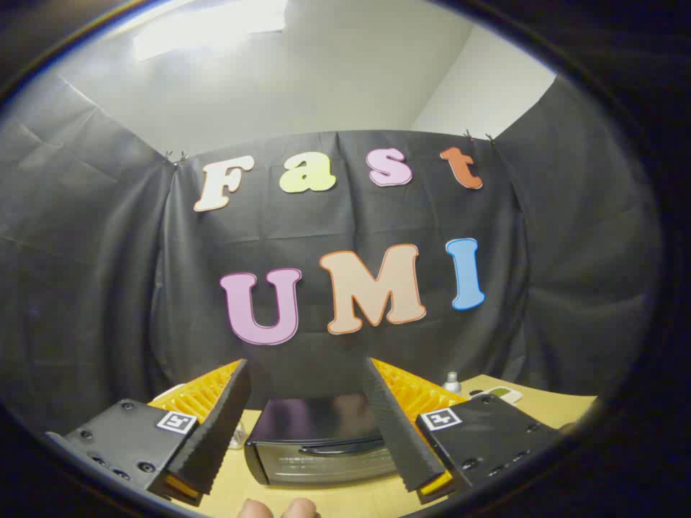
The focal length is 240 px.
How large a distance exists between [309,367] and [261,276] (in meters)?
0.401

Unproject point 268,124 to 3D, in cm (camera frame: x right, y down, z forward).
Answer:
(-80.4, -180.6, 218.7)

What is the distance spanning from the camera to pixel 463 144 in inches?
43.29

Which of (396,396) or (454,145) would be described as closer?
(396,396)

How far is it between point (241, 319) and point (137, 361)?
478mm

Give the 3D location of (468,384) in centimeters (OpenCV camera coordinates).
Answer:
(54.2, 57.7, 74.4)

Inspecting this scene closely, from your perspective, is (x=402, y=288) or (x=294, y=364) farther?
(x=402, y=288)

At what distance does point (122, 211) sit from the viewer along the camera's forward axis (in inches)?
23.19

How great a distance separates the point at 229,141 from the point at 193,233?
211.4 centimetres

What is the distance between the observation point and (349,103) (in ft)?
7.436

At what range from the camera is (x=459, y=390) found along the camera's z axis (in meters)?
0.490

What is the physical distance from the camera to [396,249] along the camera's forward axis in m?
0.851

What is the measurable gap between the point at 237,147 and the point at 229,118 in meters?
1.579

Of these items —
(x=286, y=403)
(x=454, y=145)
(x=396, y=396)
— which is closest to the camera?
(x=396, y=396)

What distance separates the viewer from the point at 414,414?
7.6cm

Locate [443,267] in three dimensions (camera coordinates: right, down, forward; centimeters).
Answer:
(38.0, 3.3, 85.8)

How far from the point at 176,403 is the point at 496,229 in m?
1.199

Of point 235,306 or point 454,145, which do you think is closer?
point 235,306

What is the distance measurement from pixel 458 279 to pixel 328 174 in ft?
2.383

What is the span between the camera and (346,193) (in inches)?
36.30

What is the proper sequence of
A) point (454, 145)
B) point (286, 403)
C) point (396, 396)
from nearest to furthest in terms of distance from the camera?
point (396, 396) → point (286, 403) → point (454, 145)

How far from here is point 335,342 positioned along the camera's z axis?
0.742 meters

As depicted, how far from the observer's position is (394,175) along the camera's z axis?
3.204 ft
